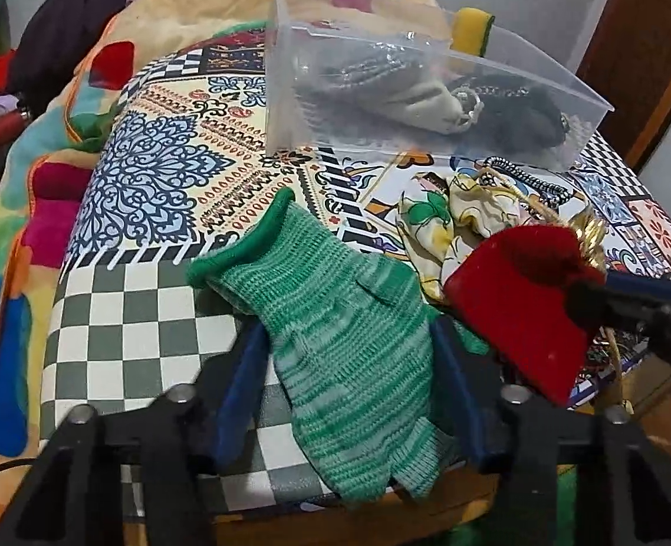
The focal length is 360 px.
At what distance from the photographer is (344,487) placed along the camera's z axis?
9.6cm

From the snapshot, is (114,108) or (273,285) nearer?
(273,285)

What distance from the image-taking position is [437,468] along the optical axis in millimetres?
101

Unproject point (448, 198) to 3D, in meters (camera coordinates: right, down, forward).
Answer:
(0.056, -0.036, 0.170)

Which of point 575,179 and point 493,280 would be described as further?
point 575,179

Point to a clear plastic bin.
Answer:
[426,87]

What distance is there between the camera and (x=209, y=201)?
16.7cm

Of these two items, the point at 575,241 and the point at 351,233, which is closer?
the point at 575,241

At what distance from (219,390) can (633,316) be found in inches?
5.89

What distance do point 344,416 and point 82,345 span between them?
100 millimetres

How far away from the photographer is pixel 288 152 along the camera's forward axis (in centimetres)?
20.1

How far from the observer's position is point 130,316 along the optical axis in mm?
125

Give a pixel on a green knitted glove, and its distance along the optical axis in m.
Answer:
[344, 341], 0.111 m

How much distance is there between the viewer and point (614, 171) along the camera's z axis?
0.300m

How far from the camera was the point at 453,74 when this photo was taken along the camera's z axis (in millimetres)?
169

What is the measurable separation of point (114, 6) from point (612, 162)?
889 millimetres

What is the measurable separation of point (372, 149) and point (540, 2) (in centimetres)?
203.6

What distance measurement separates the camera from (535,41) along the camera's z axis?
152.3cm

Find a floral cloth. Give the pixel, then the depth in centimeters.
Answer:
[444, 217], 16.4 centimeters

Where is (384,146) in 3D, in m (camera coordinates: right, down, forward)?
(0.030, -0.077, 0.211)
